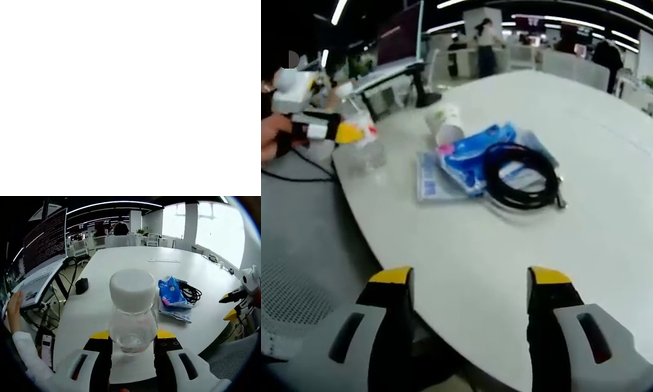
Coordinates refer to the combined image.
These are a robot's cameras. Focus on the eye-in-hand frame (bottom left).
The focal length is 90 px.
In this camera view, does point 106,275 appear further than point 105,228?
No

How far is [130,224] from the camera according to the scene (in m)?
4.40

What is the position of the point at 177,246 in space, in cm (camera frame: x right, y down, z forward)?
(87.4, -92.4, 134.2)

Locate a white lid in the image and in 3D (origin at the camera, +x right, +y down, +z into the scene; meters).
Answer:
[133,290], at (0.000, -0.001, 0.050)

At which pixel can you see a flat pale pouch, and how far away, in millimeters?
(176, 312), 223 millimeters

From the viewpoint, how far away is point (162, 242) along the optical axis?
2967mm

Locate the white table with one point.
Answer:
(123, 265)

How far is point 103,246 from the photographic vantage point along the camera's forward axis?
2149mm

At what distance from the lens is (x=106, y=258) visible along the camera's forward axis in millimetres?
623

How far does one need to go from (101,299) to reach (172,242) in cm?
414.0

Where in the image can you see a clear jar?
(133, 318)

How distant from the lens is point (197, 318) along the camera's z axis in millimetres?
215

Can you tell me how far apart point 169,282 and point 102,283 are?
0.28 meters

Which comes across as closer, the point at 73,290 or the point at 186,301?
the point at 186,301

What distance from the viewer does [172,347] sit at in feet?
0.21

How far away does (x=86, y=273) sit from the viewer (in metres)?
0.43

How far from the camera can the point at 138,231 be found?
3007mm

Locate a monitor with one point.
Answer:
(45, 237)

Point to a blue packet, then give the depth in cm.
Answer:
[173,293], 26.4 cm

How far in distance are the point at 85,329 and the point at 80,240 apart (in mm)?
2961

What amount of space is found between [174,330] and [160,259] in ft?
1.78

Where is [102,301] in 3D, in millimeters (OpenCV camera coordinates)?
(-100, 29, 275)

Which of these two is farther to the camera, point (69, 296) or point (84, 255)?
point (84, 255)
